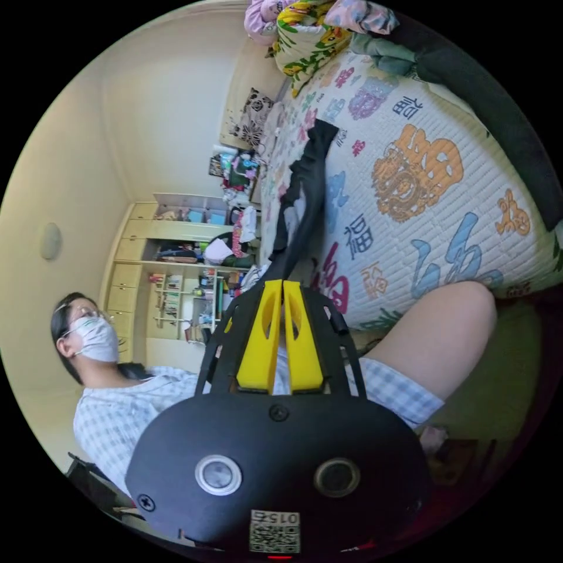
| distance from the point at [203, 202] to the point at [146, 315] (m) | 2.79 |
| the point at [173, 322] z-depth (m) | 3.05 |
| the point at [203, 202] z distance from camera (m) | 3.17 |
